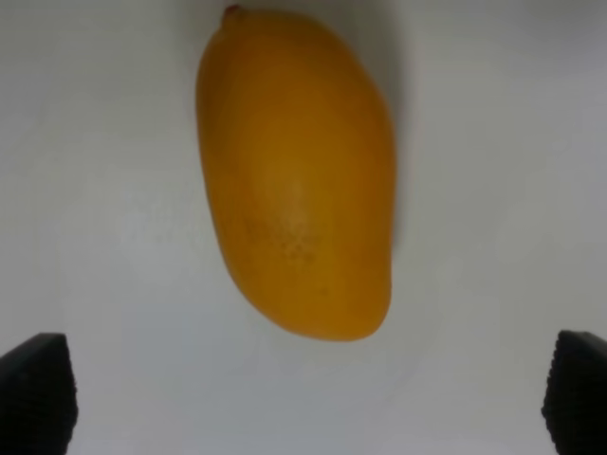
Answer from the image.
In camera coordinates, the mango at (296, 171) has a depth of 16.6 cm.
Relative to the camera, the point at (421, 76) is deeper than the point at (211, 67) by 4.4 cm.
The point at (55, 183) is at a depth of 22.0 cm.
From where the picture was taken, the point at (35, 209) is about 22.3 cm away.
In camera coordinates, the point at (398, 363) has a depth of 26.6 cm.
